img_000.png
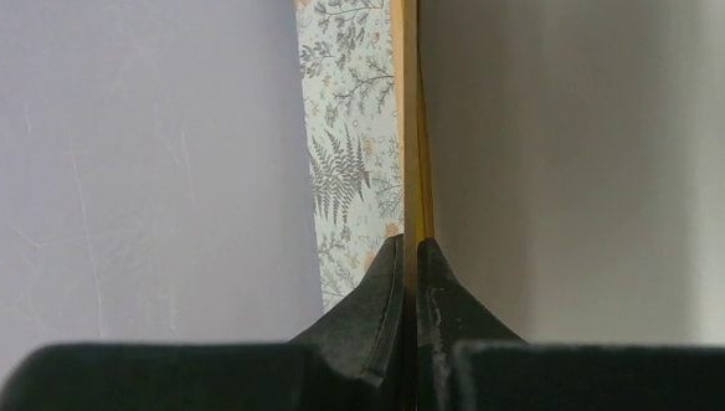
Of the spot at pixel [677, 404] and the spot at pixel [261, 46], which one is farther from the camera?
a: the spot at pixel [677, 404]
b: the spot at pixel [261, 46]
b: the spot at pixel [261, 46]

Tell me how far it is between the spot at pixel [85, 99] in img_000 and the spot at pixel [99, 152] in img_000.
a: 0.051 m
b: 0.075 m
a: 0.051 m

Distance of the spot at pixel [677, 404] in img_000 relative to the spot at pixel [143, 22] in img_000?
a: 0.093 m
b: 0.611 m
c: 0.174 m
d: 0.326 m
b: 0.611 m

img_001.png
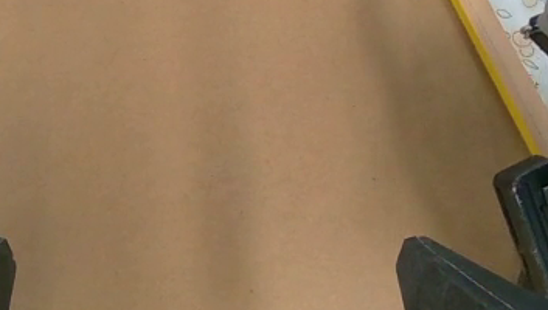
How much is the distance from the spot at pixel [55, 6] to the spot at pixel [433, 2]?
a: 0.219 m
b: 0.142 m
a: 0.219 m

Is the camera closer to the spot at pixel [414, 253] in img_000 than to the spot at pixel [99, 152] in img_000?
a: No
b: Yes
b: Yes

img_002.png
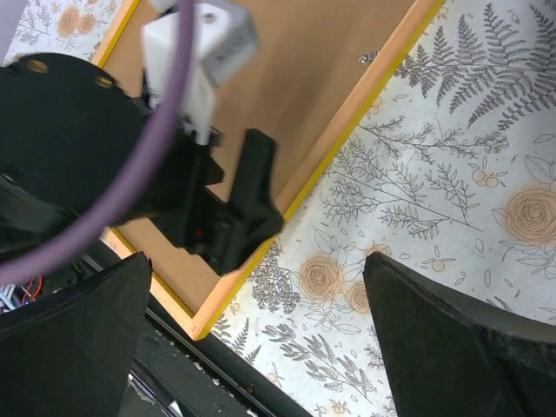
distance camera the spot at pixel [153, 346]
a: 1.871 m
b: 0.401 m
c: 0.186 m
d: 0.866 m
b: 0.401 m

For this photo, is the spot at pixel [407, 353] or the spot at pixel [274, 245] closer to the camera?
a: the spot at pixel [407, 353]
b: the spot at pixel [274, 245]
a: the spot at pixel [407, 353]

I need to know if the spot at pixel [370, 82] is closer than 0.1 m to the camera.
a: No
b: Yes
a: No

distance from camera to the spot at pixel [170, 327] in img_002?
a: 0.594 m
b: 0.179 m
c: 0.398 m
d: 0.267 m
c: 0.398 m

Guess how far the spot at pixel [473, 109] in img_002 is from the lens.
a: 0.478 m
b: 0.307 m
b: 0.307 m

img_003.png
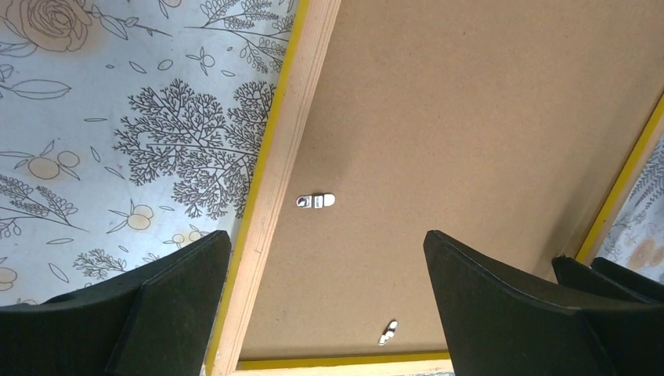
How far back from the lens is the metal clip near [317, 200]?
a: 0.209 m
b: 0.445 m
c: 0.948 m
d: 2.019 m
a: 0.209 m

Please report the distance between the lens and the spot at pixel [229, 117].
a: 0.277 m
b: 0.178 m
b: 0.178 m

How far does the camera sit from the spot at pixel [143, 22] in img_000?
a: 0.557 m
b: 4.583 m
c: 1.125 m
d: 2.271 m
a: 0.557 m

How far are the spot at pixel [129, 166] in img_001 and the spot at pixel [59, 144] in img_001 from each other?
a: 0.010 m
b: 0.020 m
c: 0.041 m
c: 0.041 m

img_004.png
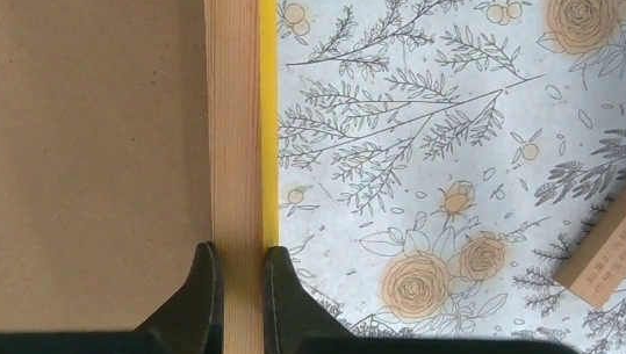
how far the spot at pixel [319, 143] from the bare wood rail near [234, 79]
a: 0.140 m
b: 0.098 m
a: 0.140 m

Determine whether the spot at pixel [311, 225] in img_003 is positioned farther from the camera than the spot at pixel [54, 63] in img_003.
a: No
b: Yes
b: Yes

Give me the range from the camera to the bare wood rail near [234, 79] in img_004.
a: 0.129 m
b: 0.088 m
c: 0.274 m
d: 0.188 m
a: 0.129 m

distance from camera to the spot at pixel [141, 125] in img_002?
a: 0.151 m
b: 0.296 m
a: 0.151 m

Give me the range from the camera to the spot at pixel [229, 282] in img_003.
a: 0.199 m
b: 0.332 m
a: 0.199 m

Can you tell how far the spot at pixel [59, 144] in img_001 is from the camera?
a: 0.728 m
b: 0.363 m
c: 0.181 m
b: 0.363 m

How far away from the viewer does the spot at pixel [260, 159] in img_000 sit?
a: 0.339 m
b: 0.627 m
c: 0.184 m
b: 0.627 m

